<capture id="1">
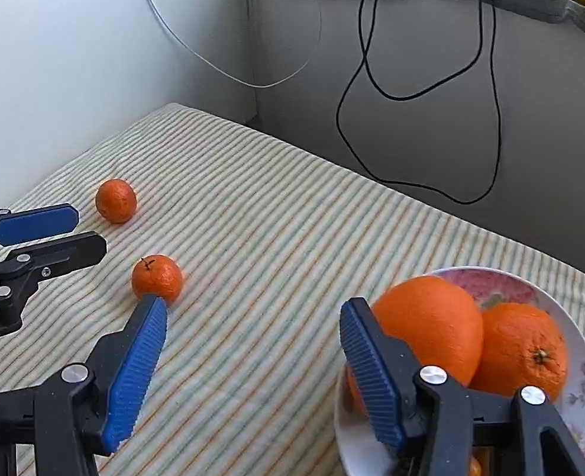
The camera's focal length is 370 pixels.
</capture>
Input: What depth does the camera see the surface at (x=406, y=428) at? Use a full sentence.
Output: From the lens, the surface at (x=406, y=428) is about 6.9cm away.
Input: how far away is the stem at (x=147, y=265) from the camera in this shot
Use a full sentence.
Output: The distance between the lens and the stem at (x=147, y=265) is 23.6cm.
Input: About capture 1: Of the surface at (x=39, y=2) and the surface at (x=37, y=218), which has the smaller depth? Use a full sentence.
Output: Looking at the surface at (x=39, y=2) and the surface at (x=37, y=218), what sits nearer the lens is the surface at (x=37, y=218).
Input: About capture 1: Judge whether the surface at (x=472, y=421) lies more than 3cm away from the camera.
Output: Yes
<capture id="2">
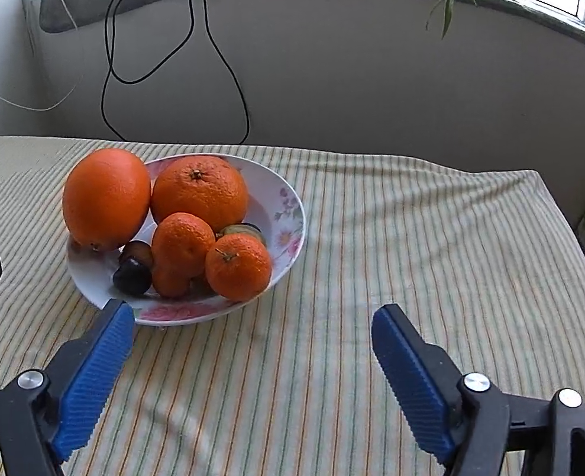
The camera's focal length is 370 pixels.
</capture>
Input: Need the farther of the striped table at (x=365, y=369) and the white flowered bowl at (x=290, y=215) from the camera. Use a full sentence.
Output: Measured from the camera, the farther of the striped table at (x=365, y=369) and the white flowered bowl at (x=290, y=215) is the white flowered bowl.
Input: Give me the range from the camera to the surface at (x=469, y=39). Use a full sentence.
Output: By my estimate, the surface at (x=469, y=39) is 44.8cm from the camera.
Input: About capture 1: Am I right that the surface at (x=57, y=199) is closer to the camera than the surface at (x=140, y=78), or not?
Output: Yes
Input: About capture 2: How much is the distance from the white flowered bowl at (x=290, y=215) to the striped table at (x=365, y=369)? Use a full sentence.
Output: The Euclidean distance from the white flowered bowl at (x=290, y=215) to the striped table at (x=365, y=369) measures 12.4cm.
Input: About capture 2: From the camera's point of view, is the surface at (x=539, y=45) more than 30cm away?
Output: Yes
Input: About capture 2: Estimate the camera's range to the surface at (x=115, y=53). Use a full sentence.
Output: By my estimate, the surface at (x=115, y=53) is 50.3cm from the camera.
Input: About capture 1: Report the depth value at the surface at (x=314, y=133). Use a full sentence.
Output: The surface at (x=314, y=133) appears at a camera distance of 60.2cm.
